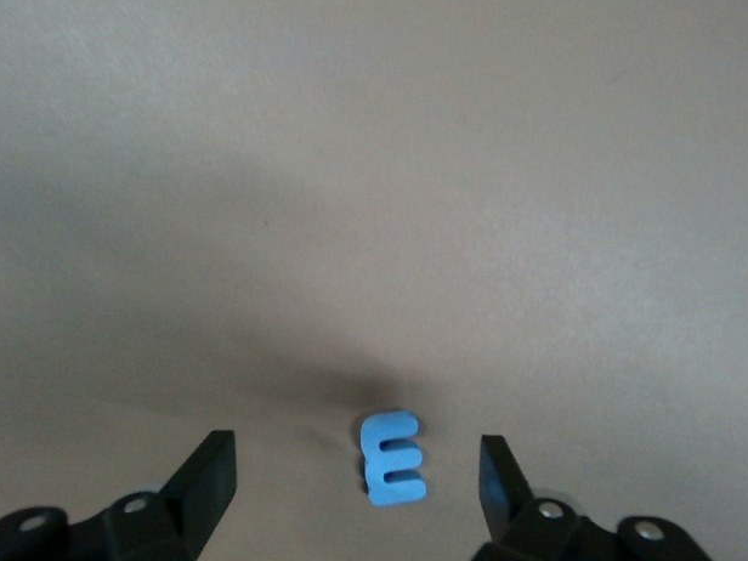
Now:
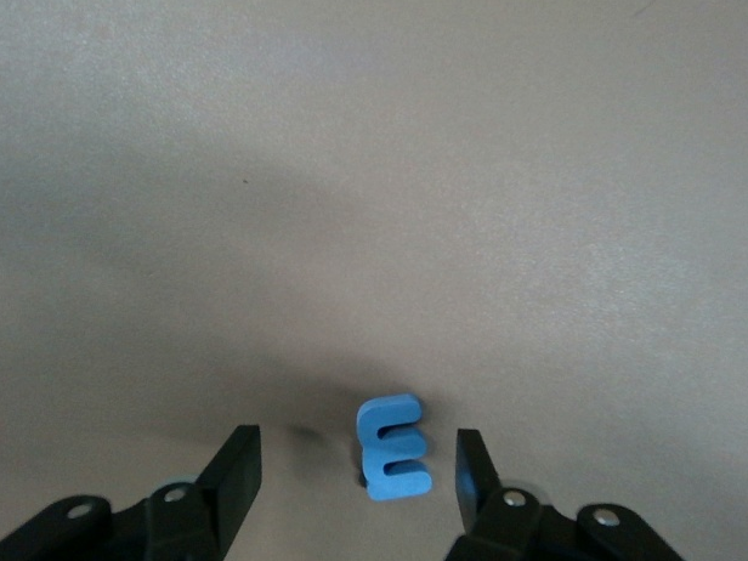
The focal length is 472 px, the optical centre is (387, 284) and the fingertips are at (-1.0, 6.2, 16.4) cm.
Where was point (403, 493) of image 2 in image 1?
[401, 499]
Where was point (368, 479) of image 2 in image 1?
[370, 486]
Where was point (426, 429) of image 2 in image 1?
[422, 442]
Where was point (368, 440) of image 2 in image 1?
[370, 451]
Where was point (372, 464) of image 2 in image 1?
[373, 473]
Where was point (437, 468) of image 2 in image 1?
[431, 476]
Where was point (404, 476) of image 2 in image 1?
[402, 484]
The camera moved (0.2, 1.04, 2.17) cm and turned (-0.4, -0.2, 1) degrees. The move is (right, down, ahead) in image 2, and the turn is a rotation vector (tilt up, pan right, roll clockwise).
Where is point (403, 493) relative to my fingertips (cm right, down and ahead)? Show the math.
Match in image 1: (401, 499)
Lens distortion: small
With the camera's turn undone = (401, 499) rotated by (0.4, 0.2, -1) degrees = (406, 495)
Parallax in x = 406 - 403 = 3 px, too small to triangulate
Depth by eye ≈ 17.1 cm
Right of the camera = (x - centre x) · depth / focal length = (403 - 387) · 17.1 / 472 = 0.6 cm
Down from the camera = (y - centre y) · depth / focal length = (493 - 284) · 17.1 / 472 = 7.6 cm
Offset = (right, down, depth) - fingertips = (0.6, 7.6, 17.1) - (-1.0, 6.2, 16.4) = (1.6, 1.4, 0.7) cm
Between the fingers? maybe
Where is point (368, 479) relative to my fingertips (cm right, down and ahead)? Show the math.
Match in image 1: (370, 486)
Lens distortion: small
With the camera's turn undone = (370, 486) rotated by (0.4, 0.2, -1) degrees = (375, 482)
Parallax in x = 375 - 368 = 7 px, too small to triangulate
Depth by eye ≈ 17.0 cm
Right of the camera = (x - centre x) · depth / focal length = (368 - 387) · 17.0 / 472 = -0.7 cm
Down from the camera = (y - centre y) · depth / focal length = (479 - 284) · 17.0 / 472 = 7.0 cm
Offset = (right, down, depth) - fingertips = (-0.7, 7.0, 17.0) - (-1.0, 6.2, 16.4) = (0.3, 0.8, 0.6) cm
Between the fingers? maybe
